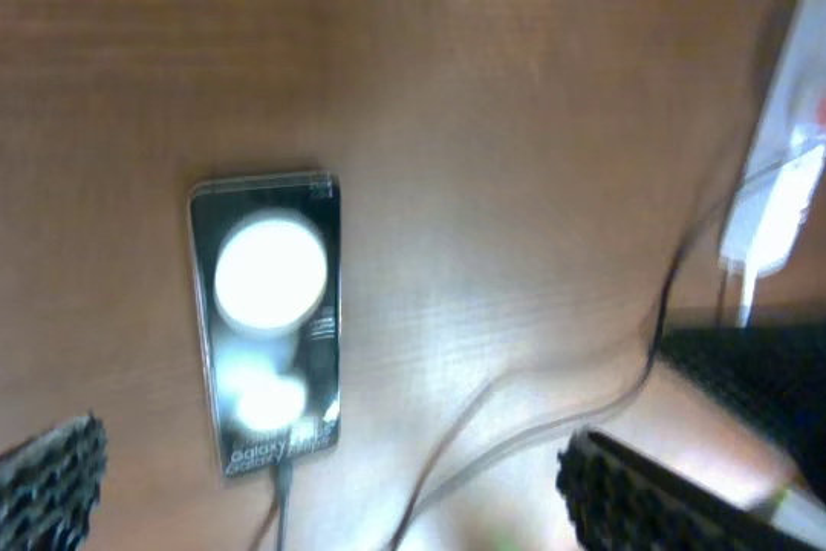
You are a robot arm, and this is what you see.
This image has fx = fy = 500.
[INFO] viewer distance to the phone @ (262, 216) (centimetres): 23
[INFO] side shift to align with the white adapter (centimetres): 33 right
[INFO] sideways alignment to the phone (centimetres): 4 left
[INFO] TCP approach distance the white adapter (centimetres): 29
